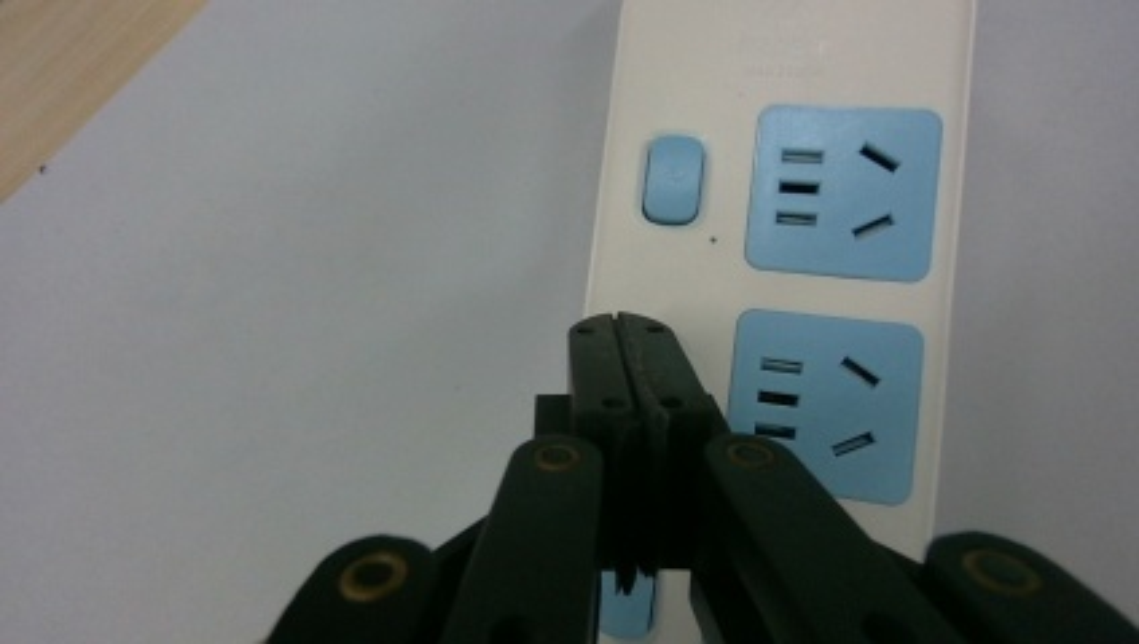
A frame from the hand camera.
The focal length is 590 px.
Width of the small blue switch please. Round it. 1 cm.
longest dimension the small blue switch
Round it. 2 cm.
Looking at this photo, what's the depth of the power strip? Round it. 12 cm.
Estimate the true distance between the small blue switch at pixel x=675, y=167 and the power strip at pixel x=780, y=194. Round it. 2 cm.
